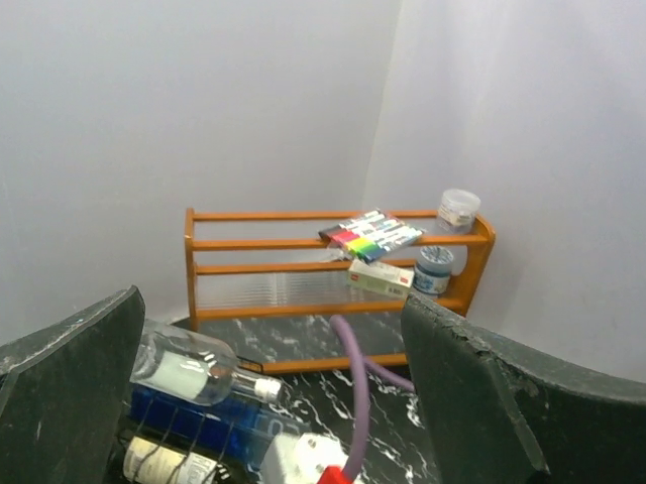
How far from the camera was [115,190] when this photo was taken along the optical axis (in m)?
0.719

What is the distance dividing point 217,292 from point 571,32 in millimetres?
705

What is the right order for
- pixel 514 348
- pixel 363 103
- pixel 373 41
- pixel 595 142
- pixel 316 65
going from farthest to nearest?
1. pixel 363 103
2. pixel 373 41
3. pixel 316 65
4. pixel 595 142
5. pixel 514 348

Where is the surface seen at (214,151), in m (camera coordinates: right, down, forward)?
(-0.207, -0.172, 0.816)

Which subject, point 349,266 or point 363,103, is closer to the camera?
point 349,266

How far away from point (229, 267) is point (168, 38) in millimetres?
401

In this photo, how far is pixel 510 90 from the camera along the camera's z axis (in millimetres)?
805

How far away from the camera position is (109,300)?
0.124m

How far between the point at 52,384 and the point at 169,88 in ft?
2.331

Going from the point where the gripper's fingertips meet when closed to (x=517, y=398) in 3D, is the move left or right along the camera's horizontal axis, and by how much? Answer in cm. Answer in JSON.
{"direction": "right", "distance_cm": 5.3}

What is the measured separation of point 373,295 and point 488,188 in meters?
0.313

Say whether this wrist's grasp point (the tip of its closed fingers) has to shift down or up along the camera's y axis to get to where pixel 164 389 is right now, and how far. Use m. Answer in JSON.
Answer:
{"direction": "down", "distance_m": 0.185}

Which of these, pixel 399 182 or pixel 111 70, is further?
pixel 399 182

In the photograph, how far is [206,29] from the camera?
697 mm

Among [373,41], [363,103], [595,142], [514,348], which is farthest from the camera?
[363,103]

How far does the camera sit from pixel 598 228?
0.757 meters

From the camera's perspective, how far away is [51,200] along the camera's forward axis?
65.5cm

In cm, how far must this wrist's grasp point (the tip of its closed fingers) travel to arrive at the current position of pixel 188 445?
53.5

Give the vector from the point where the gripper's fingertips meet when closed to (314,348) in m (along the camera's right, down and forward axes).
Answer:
(0.000, 0.195, 0.730)

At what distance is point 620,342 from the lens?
0.774 m

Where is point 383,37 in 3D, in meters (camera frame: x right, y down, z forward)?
(0.126, -0.436, 0.950)

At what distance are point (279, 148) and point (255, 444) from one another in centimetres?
57.0

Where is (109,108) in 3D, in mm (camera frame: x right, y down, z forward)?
(-336, -211, 656)

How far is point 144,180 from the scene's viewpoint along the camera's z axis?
2.448 ft

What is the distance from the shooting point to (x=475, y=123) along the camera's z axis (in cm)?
87.0

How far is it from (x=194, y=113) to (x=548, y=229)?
66.0 cm

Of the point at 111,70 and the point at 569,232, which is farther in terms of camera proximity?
the point at 569,232
